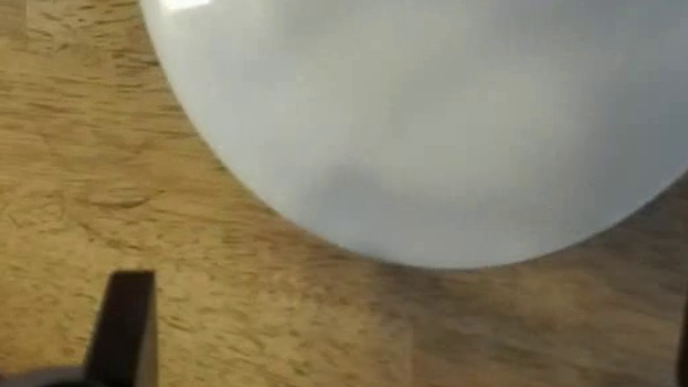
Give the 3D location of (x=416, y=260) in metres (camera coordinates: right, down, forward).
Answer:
(0.018, 0.018, 0.258)

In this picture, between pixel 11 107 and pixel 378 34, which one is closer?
pixel 378 34

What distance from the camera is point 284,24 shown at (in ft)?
0.883

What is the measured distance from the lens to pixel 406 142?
256 mm

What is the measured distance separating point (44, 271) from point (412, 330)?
15.4cm

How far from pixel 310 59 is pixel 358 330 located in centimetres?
8.0

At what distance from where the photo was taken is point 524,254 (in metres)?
0.242

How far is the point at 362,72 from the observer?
26.0 cm

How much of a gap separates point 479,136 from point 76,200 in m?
0.160

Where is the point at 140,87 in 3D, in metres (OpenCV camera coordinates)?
(-0.066, -0.034, 0.312)

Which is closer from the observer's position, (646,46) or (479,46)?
(646,46)

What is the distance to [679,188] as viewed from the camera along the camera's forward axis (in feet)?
0.758

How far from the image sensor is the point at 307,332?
297 mm

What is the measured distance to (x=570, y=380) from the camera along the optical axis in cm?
25.5

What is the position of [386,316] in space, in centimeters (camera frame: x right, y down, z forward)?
(1.1, 3.5, 28.1)

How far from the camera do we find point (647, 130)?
8.73 inches

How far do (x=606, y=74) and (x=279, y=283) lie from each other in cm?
12.0

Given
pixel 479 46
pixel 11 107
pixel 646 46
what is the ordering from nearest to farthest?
pixel 646 46 < pixel 479 46 < pixel 11 107

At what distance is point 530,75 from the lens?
9.27 inches

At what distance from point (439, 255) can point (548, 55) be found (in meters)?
0.057

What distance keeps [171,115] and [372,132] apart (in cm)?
7.9

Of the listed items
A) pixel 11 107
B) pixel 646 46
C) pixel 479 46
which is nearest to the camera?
pixel 646 46
